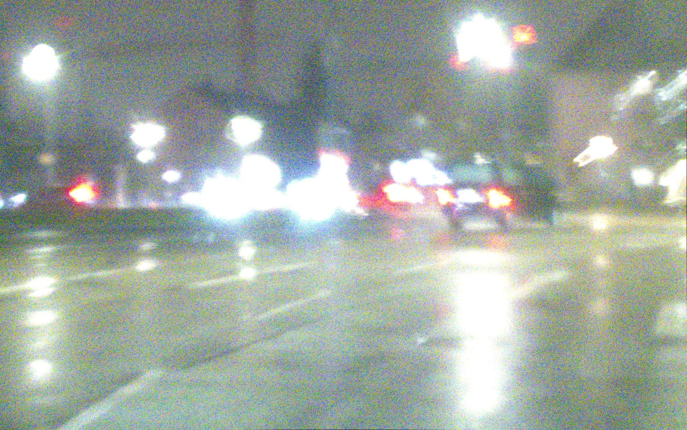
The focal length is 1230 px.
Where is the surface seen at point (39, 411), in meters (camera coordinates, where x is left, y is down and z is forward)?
(1.94, 1.27, 7.86)

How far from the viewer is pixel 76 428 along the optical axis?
7393mm

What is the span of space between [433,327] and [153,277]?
6.30 m

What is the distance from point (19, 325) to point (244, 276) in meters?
6.42

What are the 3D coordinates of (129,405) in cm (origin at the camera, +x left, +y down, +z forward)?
(139, 128, 809)

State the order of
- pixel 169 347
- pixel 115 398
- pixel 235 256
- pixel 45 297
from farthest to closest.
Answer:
pixel 235 256 > pixel 45 297 > pixel 169 347 > pixel 115 398

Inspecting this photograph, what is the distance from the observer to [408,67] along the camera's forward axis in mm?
45810

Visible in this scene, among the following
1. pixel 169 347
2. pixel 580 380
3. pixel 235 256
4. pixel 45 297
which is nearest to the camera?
pixel 580 380

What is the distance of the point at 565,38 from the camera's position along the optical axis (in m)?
45.1

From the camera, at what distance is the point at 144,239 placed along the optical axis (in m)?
26.5

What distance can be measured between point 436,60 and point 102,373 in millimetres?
37263

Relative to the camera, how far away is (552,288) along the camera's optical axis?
54.0ft

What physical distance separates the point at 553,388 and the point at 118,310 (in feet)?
19.9

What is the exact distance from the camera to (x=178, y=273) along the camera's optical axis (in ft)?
61.4

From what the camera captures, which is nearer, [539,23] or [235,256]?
[235,256]

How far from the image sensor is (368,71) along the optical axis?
149 ft

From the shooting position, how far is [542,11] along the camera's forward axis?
4513 cm

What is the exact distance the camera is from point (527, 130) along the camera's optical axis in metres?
45.6

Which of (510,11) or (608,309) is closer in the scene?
(608,309)

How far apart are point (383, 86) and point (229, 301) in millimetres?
31178

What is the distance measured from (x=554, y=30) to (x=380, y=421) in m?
39.0

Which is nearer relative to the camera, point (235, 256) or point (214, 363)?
point (214, 363)

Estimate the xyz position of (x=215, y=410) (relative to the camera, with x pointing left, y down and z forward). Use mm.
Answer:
(816, 1290, 7996)
